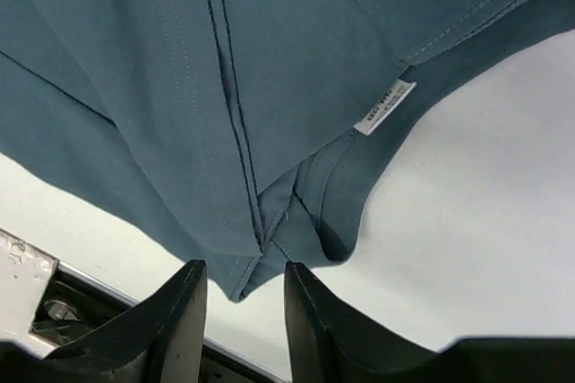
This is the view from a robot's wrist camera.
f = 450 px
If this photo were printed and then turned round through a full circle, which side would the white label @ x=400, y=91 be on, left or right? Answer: right
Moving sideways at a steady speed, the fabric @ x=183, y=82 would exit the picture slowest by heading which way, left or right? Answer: right
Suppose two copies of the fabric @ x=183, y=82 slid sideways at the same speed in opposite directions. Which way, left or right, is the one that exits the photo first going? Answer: left
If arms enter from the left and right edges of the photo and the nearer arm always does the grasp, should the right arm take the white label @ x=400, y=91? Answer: yes
